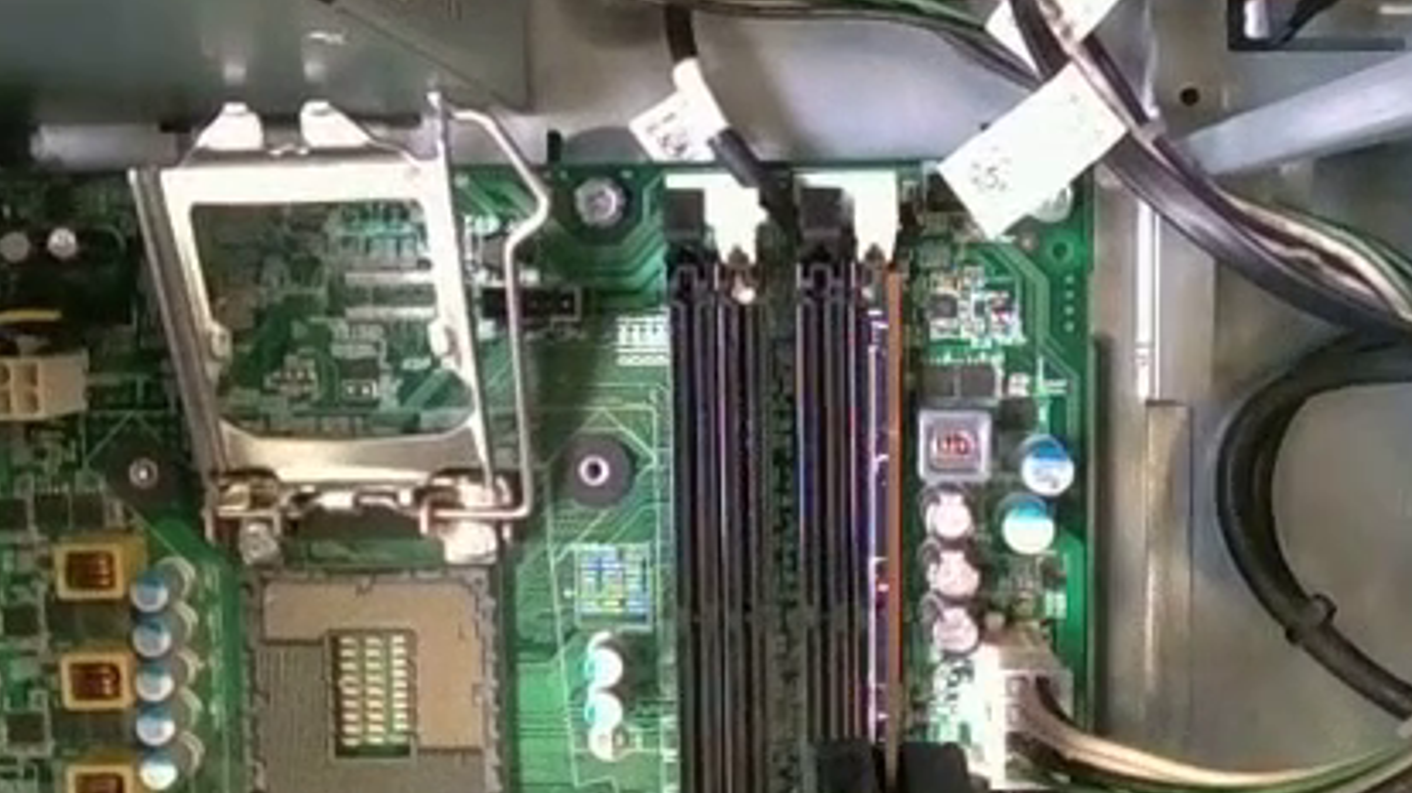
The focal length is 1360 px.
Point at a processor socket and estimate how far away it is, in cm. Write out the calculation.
Position in the image: (367, 699)
Edge pixels: (254, 697), (497, 693)
Size in the image = √((497 - 254)² + (697 - 693)²) = 243 px
Physical size ≈ 4.0 cm
Distance from the camera = focal length × physical size / size in the image = 1360 × 4.0 / 243 = 22.4 cm
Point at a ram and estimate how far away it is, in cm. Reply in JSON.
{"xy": [887, 524], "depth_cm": 21.1}
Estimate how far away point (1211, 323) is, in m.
0.222
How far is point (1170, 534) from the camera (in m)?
0.231
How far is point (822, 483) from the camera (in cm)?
21.5
